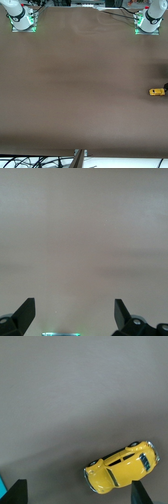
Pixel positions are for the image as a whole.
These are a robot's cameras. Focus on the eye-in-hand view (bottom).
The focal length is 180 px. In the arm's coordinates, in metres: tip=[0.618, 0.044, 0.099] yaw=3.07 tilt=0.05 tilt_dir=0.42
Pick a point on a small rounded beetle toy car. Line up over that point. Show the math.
Small rounded beetle toy car: pixel (122, 466)
Where the gripper would land: (87, 449)
Error right in the image ≈ 0.049 m
Error up in the image ≈ -0.014 m
Image right, in the arm's axes = (cos(yaw), sin(yaw)) = (cos(3.07), sin(3.07)) = (-0.997, 0.072)
Image up, in the arm's axes = (-sin(yaw), cos(yaw)) = (-0.072, -0.997)
Move = error right * image right + error up * image up = 0.049 * (-0.997, 0.072) + (-0.014) * (-0.072, -0.997) = (-0.048, 0.017) m
Goal = tip + move = (0.618, 0.044) + (-0.048, 0.017) = (0.570, 0.061) m
Length of the move = sqrt((-0.048)^2 + 0.017^2) = 0.051 m
Lined up before the move (within 0.02 m)? 0.051 >= 0.02, so no
